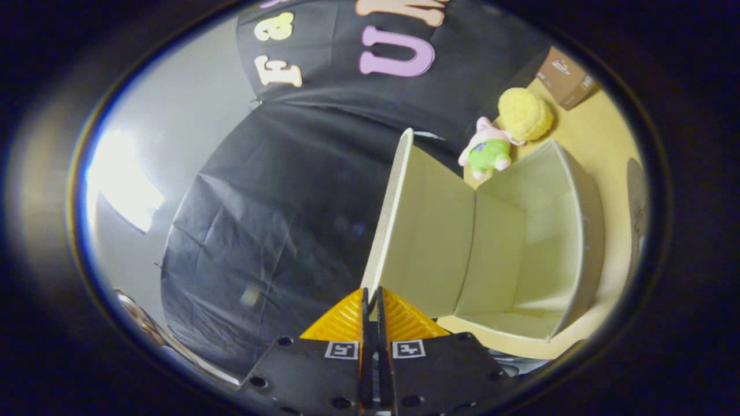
Input: what is distance of the spot at (337, 274) to the camera
(in cm) Leave out the unit.
Output: 60.6
Input: Give me the depth of the spot at (233, 155). (in cm) Leave out the unit.
Output: 65.7
Input: What is the distance between the camera and the spot at (360, 85) (cm)? Leave out the unit.
Output: 67.5
